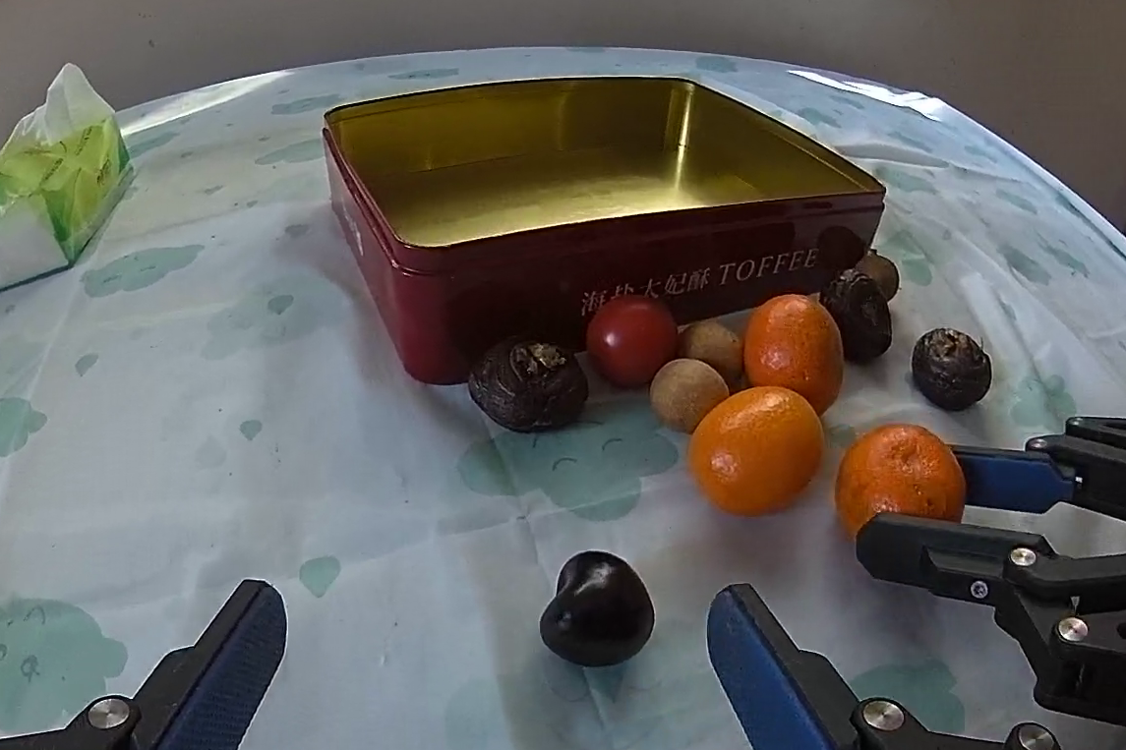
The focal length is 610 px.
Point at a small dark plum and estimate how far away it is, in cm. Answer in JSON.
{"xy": [597, 607], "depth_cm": 12.6}
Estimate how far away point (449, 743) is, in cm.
12.2
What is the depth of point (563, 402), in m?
0.180
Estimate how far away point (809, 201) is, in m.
0.209
